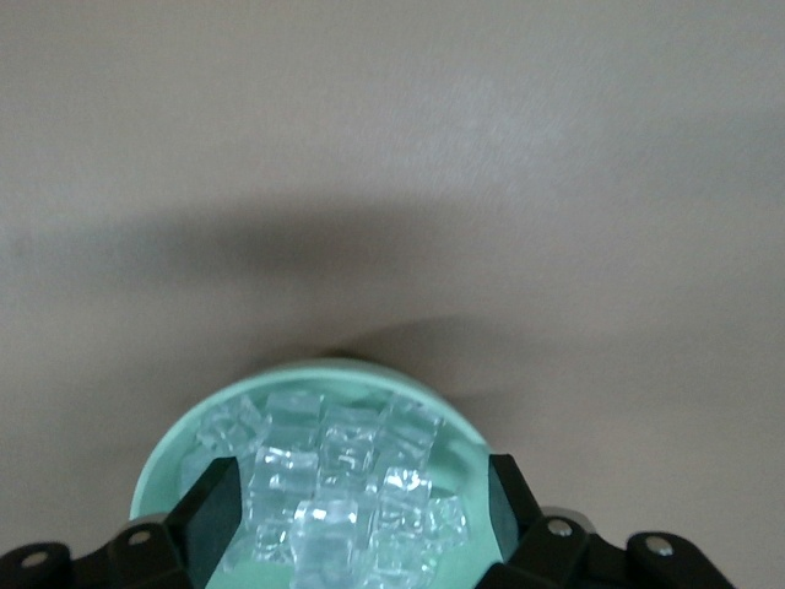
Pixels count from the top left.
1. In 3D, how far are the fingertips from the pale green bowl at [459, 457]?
46 millimetres.
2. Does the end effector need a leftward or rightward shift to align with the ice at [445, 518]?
Right.
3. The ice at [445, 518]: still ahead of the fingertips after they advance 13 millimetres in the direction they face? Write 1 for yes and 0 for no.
1
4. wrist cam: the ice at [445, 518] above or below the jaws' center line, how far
Down by 35 millimetres.
